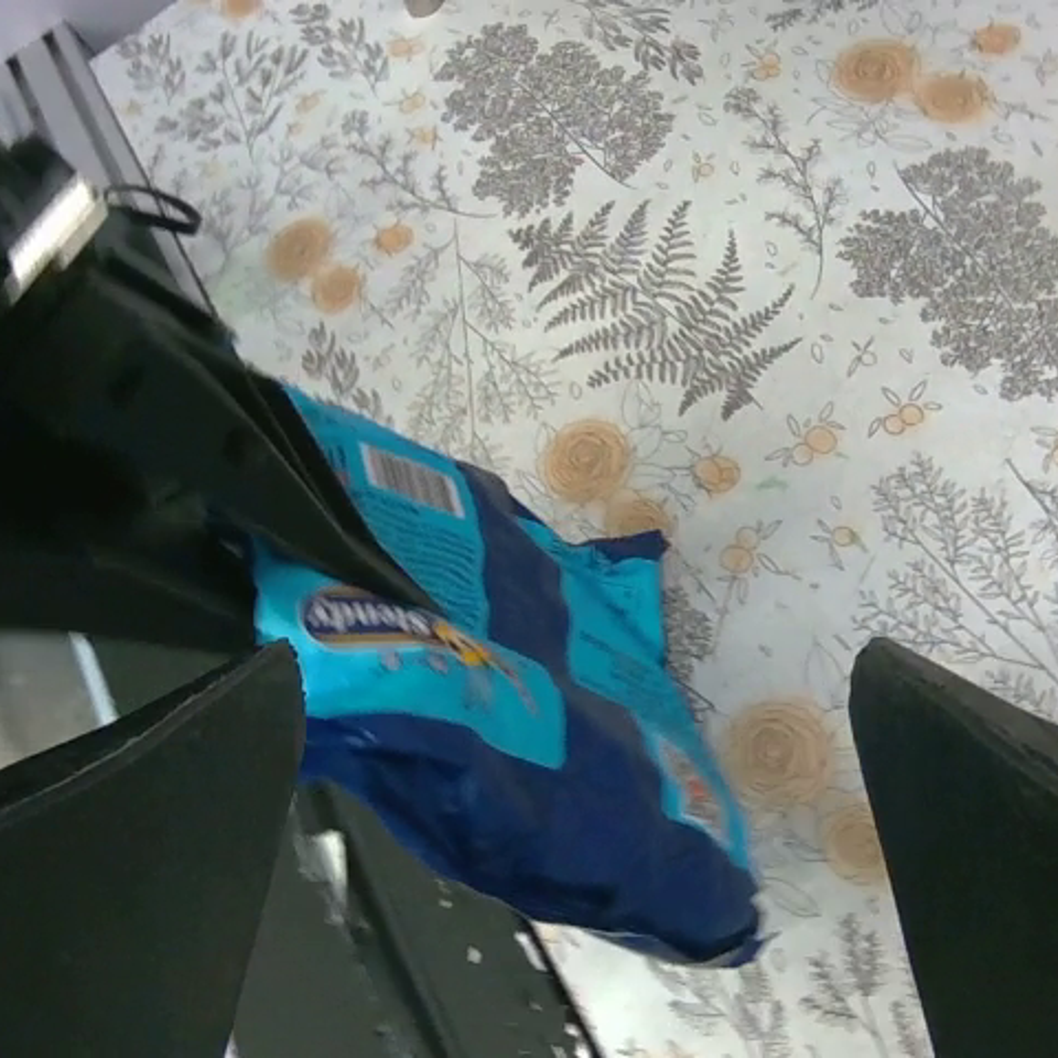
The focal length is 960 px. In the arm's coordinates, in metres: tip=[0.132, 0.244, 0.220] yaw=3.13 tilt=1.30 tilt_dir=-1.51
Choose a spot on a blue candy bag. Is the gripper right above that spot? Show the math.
Blue candy bag: pixel (503, 726)
Going straight down, the gripper lands at: (705, 787)
Offset right in the image ≈ -0.034 m
Offset up in the image ≈ 0.004 m
Image right, in the arm's axes = (cos(yaw), sin(yaw)) = (cos(3.13), sin(3.13)) = (-1.000, 0.012)
Image up, in the arm's axes = (-sin(yaw), cos(yaw)) = (-0.012, -1.000)
Move = offset right × image right + offset up × image up = -0.034 × (-1.000, 0.012) + 0.004 × (-0.012, -1.000) = (0.034, -0.004) m
Target = tip + move = (0.132, 0.244) + (0.034, -0.004) = (0.166, 0.240) m
Length of the move = √(0.034² + (-0.004)²) = 0.034 m
Lined up (within 0.02 m)? 0.034 ≥ 0.02, so no
